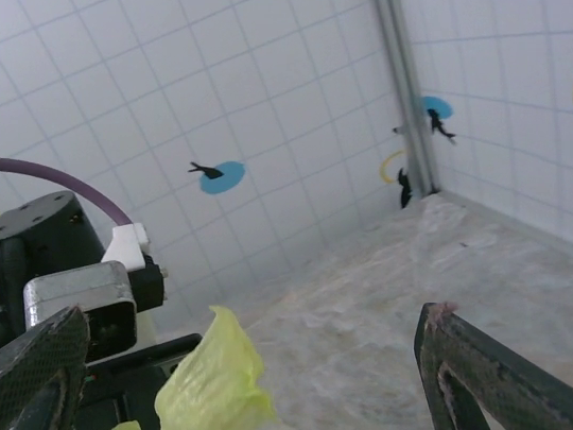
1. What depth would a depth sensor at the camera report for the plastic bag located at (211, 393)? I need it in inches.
4.4 inches
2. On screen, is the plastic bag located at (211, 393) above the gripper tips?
No
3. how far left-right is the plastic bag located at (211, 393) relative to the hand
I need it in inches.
Left by 0.4 inches
